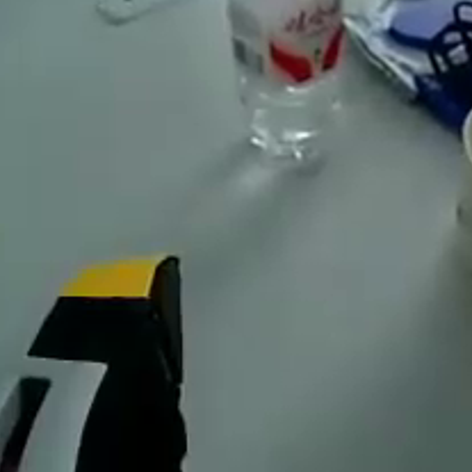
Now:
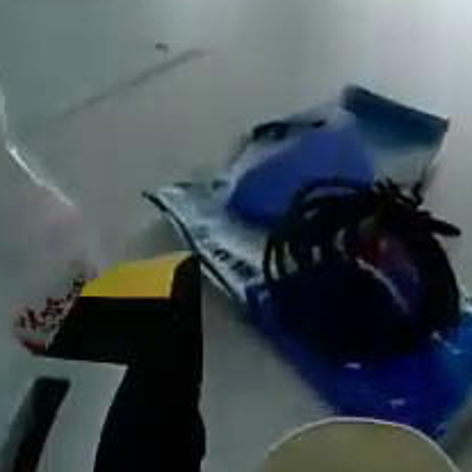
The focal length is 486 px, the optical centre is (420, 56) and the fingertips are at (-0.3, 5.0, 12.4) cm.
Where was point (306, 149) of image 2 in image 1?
[442, 3]
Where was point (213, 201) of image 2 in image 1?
[375, 28]
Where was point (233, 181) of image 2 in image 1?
[388, 18]
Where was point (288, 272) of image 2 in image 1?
[455, 65]
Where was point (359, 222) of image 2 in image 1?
out of view
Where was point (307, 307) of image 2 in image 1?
[469, 85]
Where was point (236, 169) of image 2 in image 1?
[388, 12]
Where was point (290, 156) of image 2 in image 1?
[431, 6]
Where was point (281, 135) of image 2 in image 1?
out of view
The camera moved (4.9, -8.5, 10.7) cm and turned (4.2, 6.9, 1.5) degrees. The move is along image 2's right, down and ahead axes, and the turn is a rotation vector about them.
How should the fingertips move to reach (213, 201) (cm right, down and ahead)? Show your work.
Same point in image 1: (375, 28)
Lens distortion: too large to triangulate
Estimated depth: about 28.1 cm
Right of the camera: about -13.3 cm
Down from the camera: about 9.3 cm
From the fingertips = (right, down, depth) - fingertips = (-13.3, 9.3, 28.1) - (-0.3, 5.0, 12.4) = (-13.0, 4.3, 15.7) cm
Between the fingers? no
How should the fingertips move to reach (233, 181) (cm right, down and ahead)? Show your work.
Same point in image 1: (388, 18)
Lens distortion: too large to triangulate
Estimated depth: about 30.4 cm
Right of the camera: about -12.6 cm
Down from the camera: about 8.5 cm
From the fingertips = (right, down, depth) - fingertips = (-12.6, 8.5, 30.4) - (-0.3, 5.0, 12.4) = (-12.3, 3.5, 18.0) cm
Between the fingers? no
